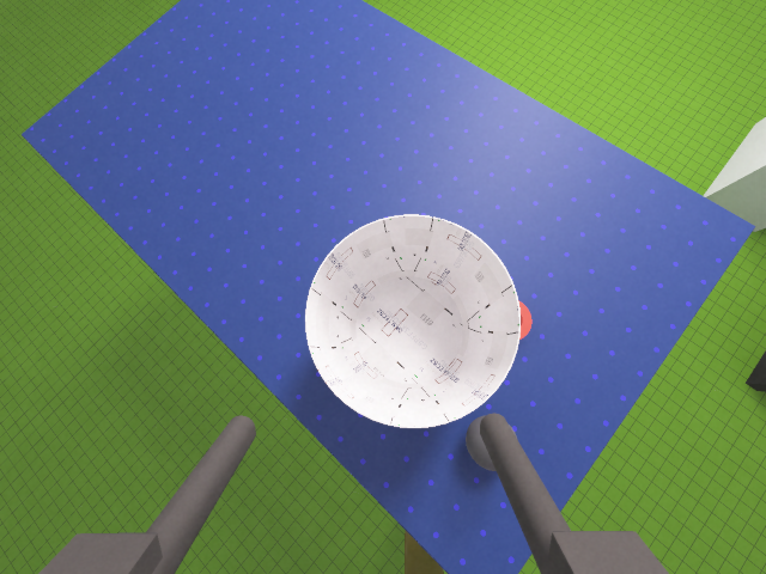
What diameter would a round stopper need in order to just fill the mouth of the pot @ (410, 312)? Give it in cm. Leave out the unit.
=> 18.3
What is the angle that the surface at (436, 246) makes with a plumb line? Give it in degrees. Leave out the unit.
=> 7
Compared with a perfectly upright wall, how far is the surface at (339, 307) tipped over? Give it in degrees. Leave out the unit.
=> 13
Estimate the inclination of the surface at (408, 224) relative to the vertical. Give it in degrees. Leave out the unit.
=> 1
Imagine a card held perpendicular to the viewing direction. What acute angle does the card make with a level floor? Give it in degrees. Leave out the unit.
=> 14
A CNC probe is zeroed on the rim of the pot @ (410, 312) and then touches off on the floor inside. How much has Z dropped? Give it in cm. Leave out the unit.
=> 13.2
